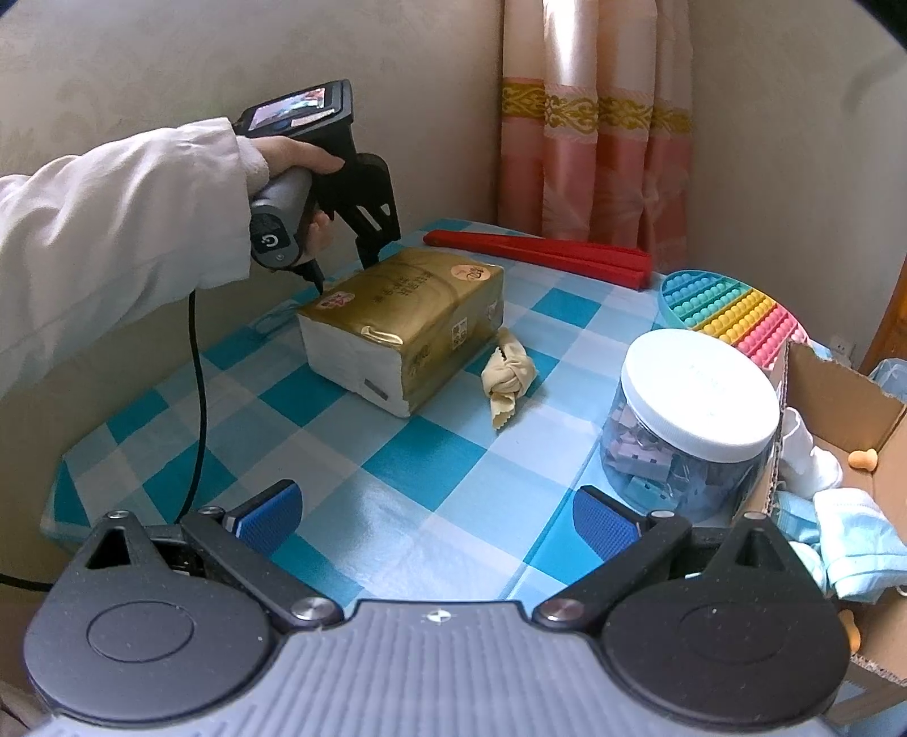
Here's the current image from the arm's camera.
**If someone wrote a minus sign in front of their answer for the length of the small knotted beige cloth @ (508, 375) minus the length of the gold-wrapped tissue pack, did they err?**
no

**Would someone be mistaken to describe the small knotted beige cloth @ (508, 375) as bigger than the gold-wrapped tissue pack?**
yes

